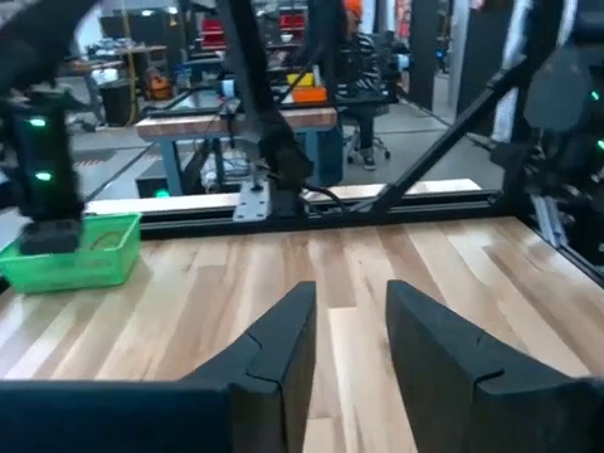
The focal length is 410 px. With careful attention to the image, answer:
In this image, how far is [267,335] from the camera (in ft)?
0.240

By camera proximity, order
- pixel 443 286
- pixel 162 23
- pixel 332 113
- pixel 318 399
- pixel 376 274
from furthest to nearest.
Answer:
pixel 162 23 → pixel 332 113 → pixel 376 274 → pixel 443 286 → pixel 318 399

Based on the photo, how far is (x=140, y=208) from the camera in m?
0.736

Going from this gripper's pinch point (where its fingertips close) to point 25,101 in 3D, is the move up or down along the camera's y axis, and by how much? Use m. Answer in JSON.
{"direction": "up", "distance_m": 0.144}

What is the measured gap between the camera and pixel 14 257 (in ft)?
1.694

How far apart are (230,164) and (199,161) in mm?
681

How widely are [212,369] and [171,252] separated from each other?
56.1cm

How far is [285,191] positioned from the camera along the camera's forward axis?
0.627 meters

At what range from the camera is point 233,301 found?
0.478 metres

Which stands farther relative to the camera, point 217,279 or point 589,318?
point 217,279

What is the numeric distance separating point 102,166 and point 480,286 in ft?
13.859

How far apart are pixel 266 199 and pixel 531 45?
0.448 m

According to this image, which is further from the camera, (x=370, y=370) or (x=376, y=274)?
(x=376, y=274)

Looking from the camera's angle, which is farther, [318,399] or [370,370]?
[370,370]

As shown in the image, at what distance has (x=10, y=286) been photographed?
1.761 feet

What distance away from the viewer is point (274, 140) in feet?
1.864

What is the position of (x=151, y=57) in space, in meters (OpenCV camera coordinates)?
(-1.659, -1.872, 4.567)

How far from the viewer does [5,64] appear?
389mm

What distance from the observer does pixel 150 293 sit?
50.3cm

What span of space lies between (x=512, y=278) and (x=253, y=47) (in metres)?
0.433

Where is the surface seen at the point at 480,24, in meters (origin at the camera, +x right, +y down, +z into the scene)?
(1.536, -1.742, 3.442)

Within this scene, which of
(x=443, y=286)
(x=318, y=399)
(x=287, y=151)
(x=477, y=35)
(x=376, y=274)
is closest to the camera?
(x=318, y=399)

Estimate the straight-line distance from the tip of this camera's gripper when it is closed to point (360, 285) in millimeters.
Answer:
388

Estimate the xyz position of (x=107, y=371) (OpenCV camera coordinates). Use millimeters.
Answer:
(-183, 137, 387)

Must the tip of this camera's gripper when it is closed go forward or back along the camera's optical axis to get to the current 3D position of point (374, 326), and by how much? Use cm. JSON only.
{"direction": "forward", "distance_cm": 31.1}

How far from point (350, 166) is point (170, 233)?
9.565ft

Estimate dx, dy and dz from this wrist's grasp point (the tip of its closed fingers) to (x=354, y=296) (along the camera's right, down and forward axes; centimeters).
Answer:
(4.6, 6.1, 36.0)
